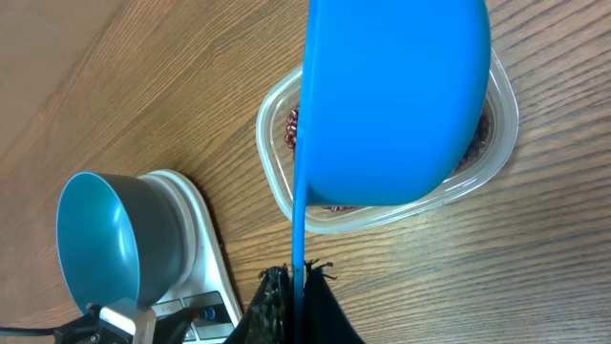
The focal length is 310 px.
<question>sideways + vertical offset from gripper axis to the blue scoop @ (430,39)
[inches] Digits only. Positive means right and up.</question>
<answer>(+1.2, +2.7)</answer>
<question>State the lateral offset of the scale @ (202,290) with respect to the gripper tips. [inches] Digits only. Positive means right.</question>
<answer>-4.6</answer>
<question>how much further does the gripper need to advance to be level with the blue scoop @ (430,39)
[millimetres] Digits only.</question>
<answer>11</answer>
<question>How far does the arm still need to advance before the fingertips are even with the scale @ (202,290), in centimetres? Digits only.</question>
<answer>19.5</answer>
